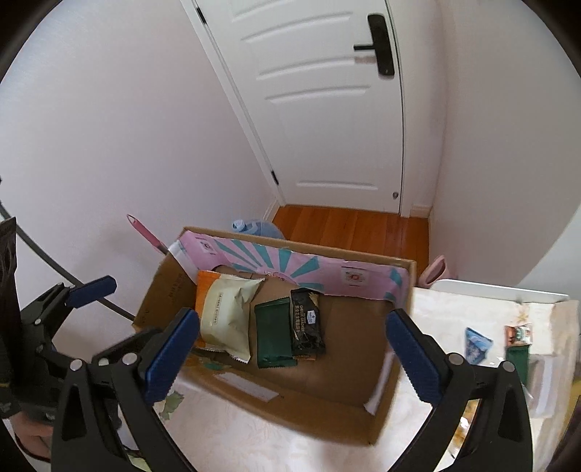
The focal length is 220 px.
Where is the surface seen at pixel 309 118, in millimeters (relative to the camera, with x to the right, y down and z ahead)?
(90, -607, 917)

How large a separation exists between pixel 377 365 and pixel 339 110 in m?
0.97

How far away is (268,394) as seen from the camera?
0.19m

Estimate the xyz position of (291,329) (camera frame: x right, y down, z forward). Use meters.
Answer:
(0.000, 0.107, 0.280)

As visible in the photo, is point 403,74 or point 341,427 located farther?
point 403,74

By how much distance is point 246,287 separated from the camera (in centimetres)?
29.4

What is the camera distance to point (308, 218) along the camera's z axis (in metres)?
1.41

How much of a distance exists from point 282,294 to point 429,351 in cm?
25.9

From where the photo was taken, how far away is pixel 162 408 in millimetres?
249

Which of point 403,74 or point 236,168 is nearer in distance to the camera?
point 403,74

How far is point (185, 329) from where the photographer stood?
0.09 meters

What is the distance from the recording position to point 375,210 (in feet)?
4.19

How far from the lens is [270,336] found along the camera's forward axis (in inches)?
10.92

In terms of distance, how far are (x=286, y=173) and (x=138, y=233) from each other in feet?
2.93

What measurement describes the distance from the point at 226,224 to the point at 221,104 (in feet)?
2.04

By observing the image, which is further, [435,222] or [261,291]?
[435,222]

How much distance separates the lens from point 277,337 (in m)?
0.28
